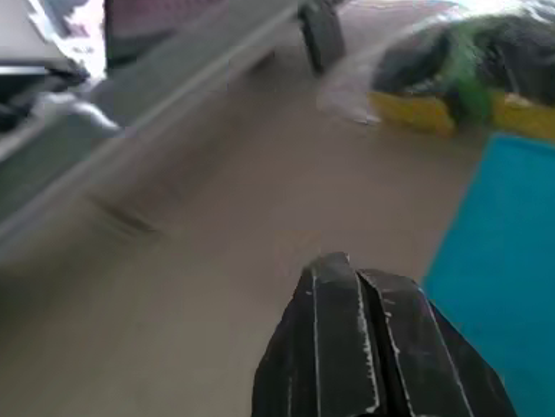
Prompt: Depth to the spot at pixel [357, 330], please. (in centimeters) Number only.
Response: 7.0

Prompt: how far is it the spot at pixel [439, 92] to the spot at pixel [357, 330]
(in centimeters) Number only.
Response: 33.4

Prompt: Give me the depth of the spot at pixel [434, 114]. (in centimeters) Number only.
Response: 38.8

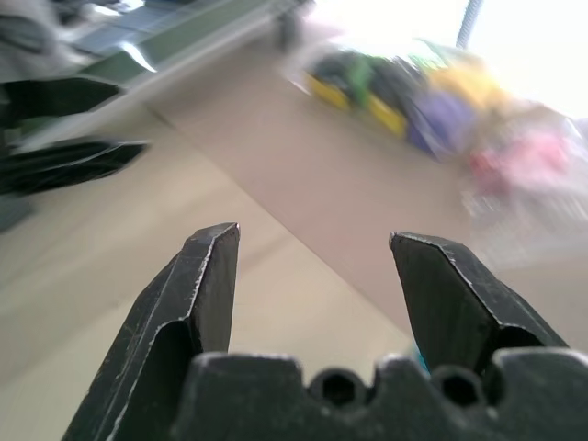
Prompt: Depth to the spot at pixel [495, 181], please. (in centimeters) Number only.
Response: 38.0

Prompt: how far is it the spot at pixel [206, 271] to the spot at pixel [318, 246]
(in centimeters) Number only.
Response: 28.5

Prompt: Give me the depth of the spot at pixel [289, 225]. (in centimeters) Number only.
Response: 36.7

